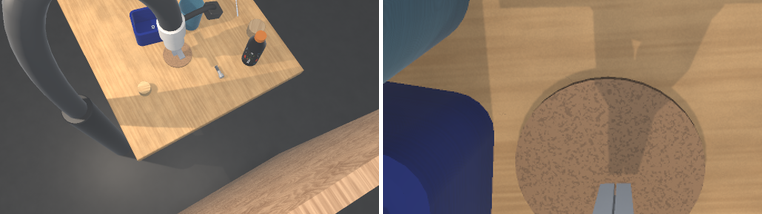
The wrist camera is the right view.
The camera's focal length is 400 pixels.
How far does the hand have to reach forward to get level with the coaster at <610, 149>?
18 mm
